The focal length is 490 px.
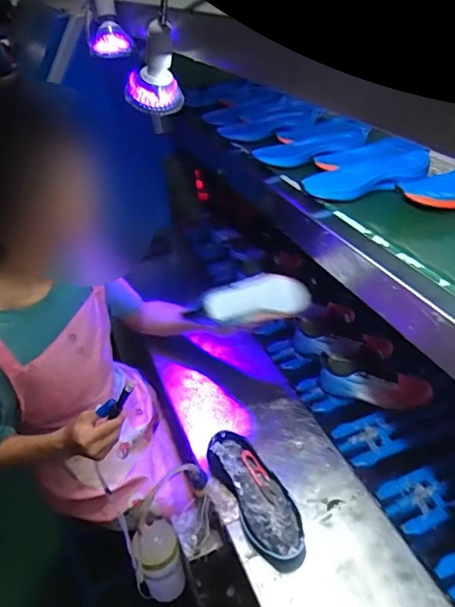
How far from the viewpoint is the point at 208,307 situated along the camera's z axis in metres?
0.87

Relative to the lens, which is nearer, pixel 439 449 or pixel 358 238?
pixel 358 238

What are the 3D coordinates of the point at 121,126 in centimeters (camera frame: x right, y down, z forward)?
(-34.2, -56.9, 155.0)

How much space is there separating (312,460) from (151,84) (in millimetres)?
703

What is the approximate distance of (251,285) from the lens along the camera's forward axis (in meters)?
0.93

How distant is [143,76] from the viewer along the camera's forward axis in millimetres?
749

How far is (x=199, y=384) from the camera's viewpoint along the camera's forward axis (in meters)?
1.10

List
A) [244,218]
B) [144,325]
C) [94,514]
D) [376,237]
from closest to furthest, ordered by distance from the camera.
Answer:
1. [376,237]
2. [94,514]
3. [144,325]
4. [244,218]

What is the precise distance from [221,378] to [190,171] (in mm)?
920

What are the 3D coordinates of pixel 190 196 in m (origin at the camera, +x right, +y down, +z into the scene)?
(-0.134, -0.391, 1.759)

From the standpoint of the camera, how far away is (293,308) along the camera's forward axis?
0.93 meters

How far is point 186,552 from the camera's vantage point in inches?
32.47

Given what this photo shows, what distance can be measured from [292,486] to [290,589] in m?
0.16

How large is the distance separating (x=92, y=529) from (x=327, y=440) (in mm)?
831

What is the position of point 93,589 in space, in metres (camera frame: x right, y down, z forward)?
(-0.376, 0.800, 1.371)

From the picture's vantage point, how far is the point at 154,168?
1.68m

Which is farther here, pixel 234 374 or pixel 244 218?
pixel 244 218

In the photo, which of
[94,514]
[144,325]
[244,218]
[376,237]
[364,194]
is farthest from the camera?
[244,218]

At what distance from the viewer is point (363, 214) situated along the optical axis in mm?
813

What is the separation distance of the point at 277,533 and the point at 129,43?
94.8 cm

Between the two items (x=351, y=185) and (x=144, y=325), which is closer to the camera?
(x=351, y=185)

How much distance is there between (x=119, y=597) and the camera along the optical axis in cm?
136.7

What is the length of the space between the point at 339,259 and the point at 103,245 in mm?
1054
